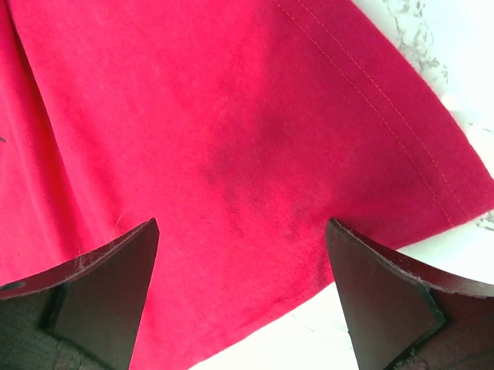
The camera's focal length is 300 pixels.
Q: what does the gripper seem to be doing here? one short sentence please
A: it seems to be handling a piece of red fabric, maybe to fold or spread it out.
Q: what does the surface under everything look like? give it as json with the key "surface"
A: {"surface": "white with some greyish speckled or marbled patches"}
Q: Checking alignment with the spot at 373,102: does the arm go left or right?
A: right
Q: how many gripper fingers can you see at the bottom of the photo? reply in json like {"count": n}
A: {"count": 2}
